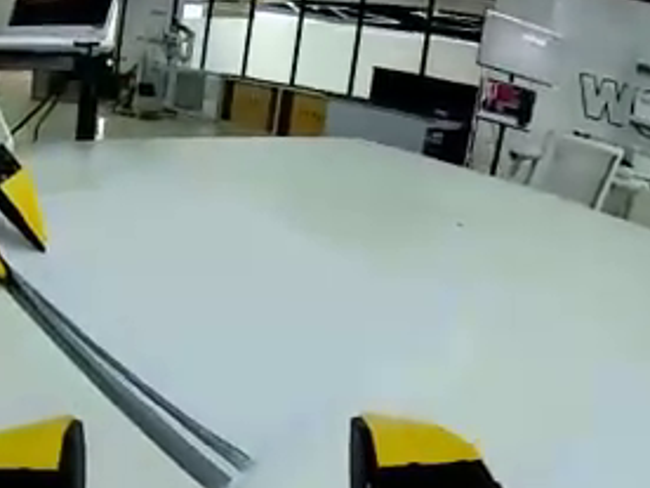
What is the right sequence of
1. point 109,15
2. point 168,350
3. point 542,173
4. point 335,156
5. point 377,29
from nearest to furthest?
point 168,350 < point 109,15 < point 335,156 < point 542,173 < point 377,29

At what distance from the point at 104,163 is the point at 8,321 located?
39.9 centimetres

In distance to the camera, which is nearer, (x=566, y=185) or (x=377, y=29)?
(x=566, y=185)

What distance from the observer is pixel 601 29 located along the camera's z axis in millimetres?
4293

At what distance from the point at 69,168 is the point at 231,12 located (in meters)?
5.710

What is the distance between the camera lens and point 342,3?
17.694ft

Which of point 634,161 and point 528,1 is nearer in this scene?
point 634,161

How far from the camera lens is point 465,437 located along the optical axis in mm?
217

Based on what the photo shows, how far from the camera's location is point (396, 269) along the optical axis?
414mm

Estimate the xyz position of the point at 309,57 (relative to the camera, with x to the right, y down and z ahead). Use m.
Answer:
(-0.125, -2.208, 5.658)

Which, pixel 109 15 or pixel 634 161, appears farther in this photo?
pixel 634 161

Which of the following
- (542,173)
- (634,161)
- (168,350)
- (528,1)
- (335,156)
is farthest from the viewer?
(528,1)

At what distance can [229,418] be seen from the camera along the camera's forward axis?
175 millimetres

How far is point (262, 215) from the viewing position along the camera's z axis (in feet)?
1.579

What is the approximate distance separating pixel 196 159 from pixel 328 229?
29.3 centimetres

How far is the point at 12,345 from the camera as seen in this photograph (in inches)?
7.87

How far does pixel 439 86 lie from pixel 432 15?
0.878m

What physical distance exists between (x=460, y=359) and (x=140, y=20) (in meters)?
6.160

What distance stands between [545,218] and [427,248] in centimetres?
42.1

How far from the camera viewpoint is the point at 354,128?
4.929 meters

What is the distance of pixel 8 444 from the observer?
0.253 feet

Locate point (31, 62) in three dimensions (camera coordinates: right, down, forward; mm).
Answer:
(-389, -247, 555)

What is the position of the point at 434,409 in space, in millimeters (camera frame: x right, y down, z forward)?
(57, 81, 236)
